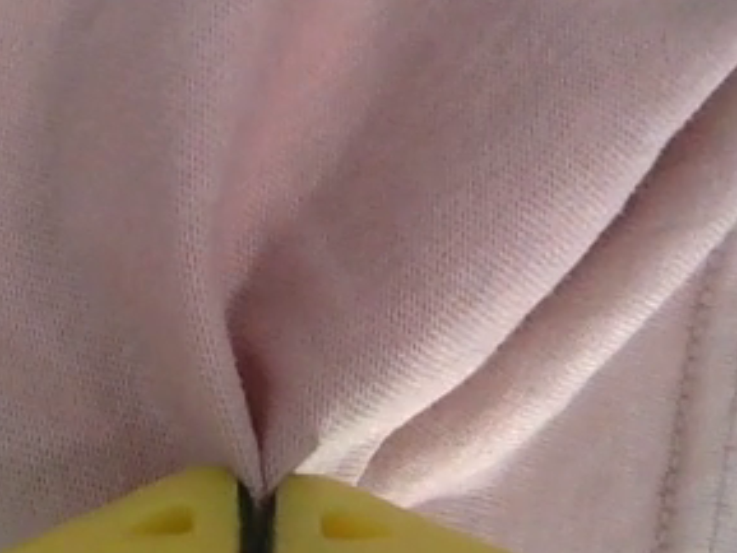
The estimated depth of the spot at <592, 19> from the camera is 11 centimeters.
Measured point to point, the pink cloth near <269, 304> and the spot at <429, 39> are 3 centimeters apart.
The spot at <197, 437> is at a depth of 10 centimeters.
